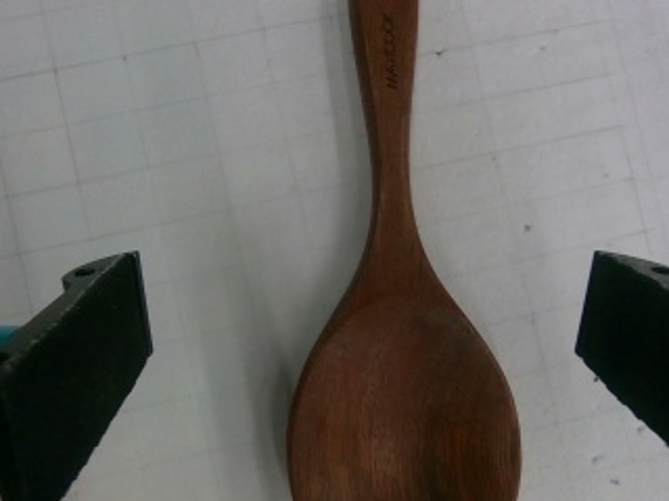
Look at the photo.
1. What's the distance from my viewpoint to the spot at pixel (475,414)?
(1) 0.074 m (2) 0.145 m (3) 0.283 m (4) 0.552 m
2
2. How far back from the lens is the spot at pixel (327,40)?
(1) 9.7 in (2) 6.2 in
2
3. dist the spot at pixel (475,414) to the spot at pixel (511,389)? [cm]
1.4 cm
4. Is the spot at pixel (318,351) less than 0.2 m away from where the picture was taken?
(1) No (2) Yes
2
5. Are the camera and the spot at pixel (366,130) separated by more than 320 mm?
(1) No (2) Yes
1
